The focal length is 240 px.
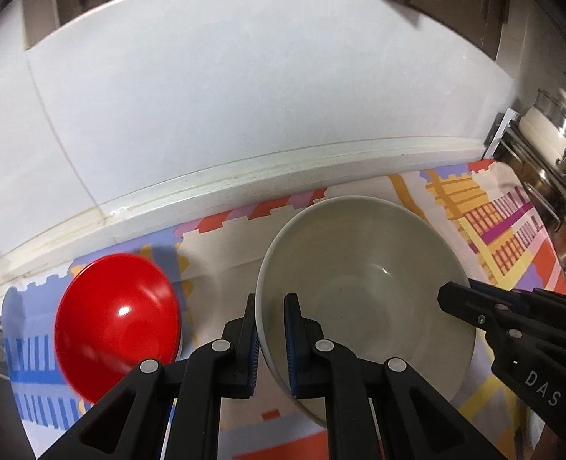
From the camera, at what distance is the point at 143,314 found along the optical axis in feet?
0.548

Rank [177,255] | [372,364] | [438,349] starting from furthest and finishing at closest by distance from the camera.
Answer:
[177,255] → [438,349] → [372,364]

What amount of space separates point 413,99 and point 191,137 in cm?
26.7

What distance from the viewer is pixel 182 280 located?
0.207 meters

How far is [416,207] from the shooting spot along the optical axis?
11.04 inches

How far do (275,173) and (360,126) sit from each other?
116mm

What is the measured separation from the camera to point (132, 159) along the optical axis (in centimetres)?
17.5

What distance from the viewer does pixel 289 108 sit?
0.663ft

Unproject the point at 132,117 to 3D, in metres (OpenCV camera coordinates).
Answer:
(-0.120, -0.093, 0.148)

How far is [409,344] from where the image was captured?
12.6 cm

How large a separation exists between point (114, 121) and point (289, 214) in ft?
0.636

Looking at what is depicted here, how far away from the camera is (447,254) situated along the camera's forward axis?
12.2cm

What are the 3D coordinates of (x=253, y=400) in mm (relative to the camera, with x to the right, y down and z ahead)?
(-22, 133, 149)

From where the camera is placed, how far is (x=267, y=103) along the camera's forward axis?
19.0 cm

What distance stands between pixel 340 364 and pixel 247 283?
15.3 cm

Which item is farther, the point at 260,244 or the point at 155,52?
the point at 260,244

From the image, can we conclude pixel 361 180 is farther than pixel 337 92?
Yes

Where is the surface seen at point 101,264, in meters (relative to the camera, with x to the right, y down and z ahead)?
(-0.147, 0.026, 0.149)

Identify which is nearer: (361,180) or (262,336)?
(262,336)

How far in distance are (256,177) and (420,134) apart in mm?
256

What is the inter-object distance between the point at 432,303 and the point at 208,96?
22.7 cm

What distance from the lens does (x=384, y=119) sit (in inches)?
9.80

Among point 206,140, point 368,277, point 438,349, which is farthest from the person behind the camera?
point 206,140
